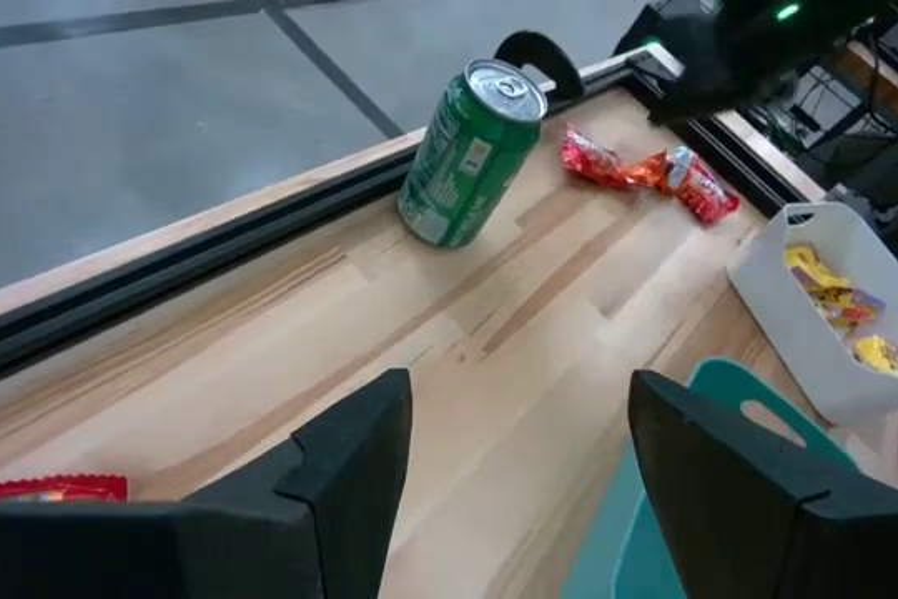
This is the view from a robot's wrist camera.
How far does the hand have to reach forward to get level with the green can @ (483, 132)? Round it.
~0.23 metres
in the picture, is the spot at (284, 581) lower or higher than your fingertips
lower
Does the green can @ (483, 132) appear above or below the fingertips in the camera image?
above
